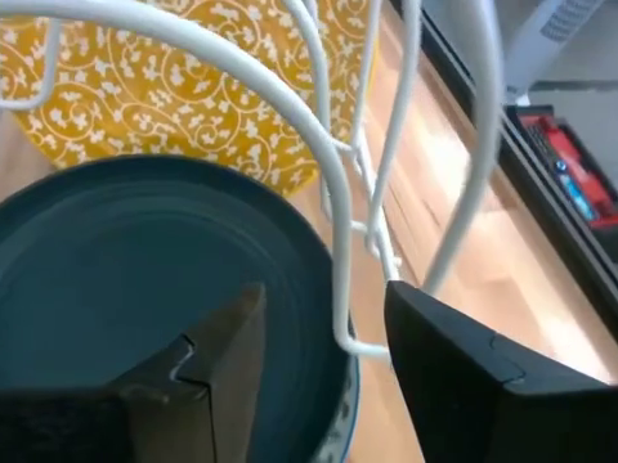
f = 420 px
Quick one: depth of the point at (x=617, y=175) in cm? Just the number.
176.5
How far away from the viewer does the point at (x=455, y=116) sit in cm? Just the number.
38.9
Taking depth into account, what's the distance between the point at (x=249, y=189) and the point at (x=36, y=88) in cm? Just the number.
12.9
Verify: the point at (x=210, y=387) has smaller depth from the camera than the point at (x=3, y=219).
yes
